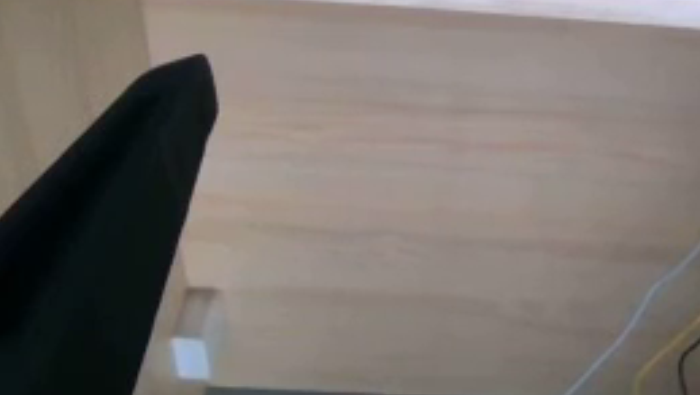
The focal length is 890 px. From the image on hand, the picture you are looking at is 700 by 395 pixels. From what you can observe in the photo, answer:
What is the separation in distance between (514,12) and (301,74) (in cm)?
63.1

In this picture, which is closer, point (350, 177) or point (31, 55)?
point (31, 55)

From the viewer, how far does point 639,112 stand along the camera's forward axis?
36.15 inches

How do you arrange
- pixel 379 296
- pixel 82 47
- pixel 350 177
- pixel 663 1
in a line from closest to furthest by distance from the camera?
pixel 663 1, pixel 82 47, pixel 350 177, pixel 379 296

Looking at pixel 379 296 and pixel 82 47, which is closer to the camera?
pixel 82 47

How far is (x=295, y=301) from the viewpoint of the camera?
1.211 metres

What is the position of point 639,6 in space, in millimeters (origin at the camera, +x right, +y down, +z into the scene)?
(111, -73, 323)

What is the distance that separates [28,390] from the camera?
8.4 centimetres

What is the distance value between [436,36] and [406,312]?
0.443 m

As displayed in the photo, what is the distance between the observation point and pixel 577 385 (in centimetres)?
125.1

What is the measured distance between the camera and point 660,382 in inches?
47.75

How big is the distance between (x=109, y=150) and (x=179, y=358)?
1.127m

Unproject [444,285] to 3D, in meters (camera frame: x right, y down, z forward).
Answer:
(0.125, 0.113, 1.152)

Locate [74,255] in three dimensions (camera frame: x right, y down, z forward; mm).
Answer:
(-28, 6, 98)

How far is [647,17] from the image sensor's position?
325mm

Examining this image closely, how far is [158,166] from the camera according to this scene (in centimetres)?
11.9

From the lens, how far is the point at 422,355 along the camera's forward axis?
1.262 m

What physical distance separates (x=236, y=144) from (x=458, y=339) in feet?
1.387

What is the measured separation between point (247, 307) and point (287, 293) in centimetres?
6.5

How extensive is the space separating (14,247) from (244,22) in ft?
2.760

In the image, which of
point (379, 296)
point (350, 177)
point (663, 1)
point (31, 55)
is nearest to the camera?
point (663, 1)

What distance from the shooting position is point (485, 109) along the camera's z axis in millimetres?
945
